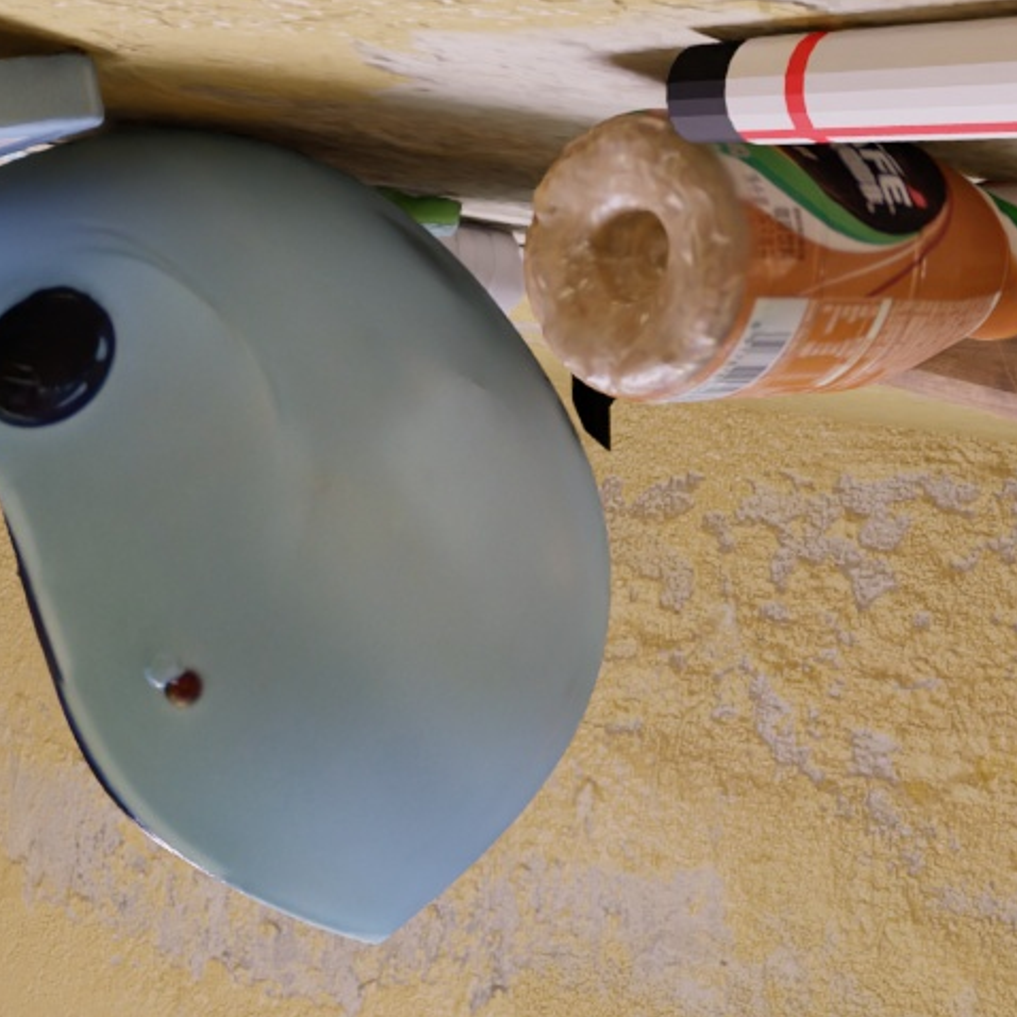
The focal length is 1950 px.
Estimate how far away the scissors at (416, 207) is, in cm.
67.8
